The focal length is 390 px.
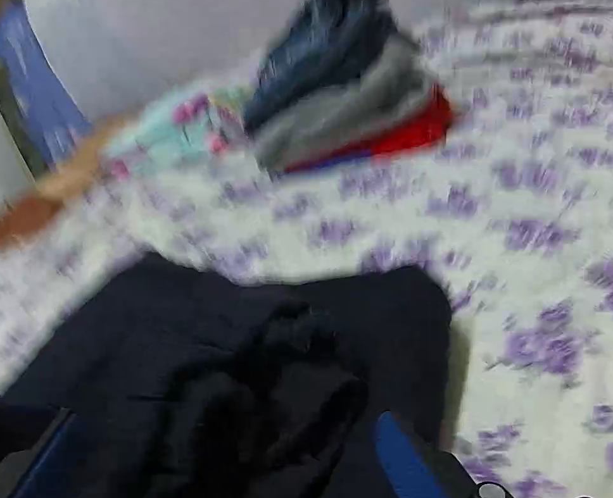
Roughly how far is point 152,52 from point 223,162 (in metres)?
0.709

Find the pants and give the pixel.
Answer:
[261,369]

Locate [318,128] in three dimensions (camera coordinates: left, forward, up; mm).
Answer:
(-18, 430, 136)

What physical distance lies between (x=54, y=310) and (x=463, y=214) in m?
0.420

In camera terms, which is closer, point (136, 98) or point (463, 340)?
point (463, 340)

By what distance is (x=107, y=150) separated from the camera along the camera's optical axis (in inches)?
31.79

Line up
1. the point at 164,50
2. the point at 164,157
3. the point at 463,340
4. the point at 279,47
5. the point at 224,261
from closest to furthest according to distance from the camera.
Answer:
the point at 463,340, the point at 224,261, the point at 279,47, the point at 164,157, the point at 164,50

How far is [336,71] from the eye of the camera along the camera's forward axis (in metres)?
0.411

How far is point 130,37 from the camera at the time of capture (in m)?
0.968

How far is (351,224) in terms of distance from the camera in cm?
32.7

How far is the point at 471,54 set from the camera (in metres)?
0.617

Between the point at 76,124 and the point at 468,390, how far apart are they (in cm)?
158.7

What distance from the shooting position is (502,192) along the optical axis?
11.50 inches

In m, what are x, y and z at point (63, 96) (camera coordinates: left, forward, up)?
(0.914, 1.244, 0.650)

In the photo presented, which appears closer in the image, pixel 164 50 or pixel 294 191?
pixel 294 191

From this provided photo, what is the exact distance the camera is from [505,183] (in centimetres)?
30.2

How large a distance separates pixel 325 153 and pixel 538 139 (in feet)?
0.803

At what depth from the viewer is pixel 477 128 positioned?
0.411 m
